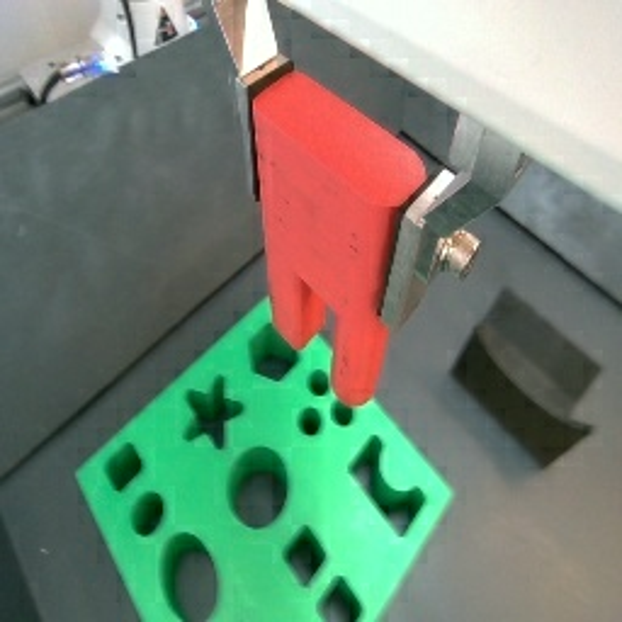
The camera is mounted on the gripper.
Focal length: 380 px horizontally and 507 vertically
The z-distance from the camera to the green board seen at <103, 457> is 33 cm.
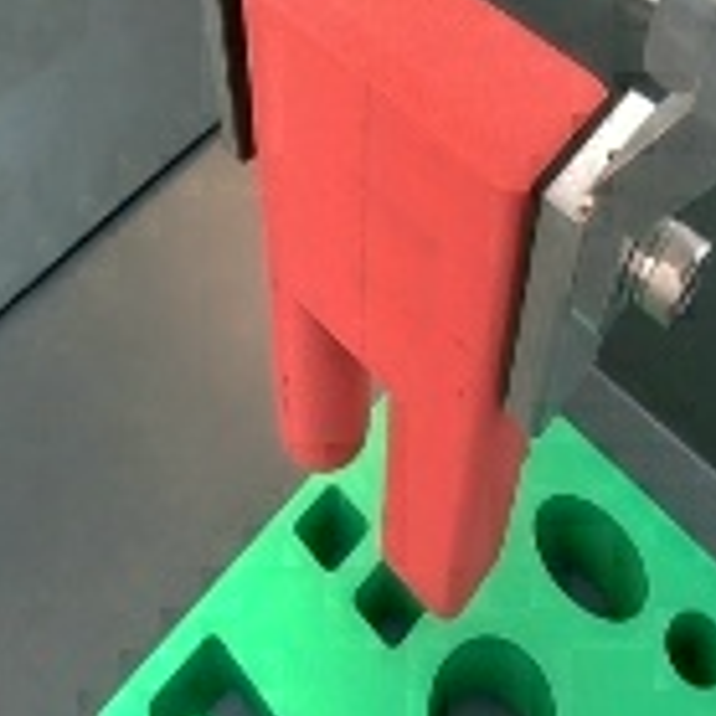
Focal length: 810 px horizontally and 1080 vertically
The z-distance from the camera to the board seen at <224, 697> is 38 cm.
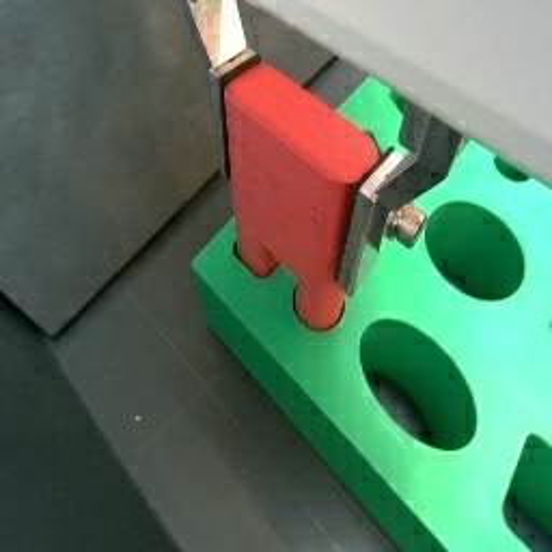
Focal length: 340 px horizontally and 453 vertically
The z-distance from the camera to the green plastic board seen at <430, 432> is 18 cm.
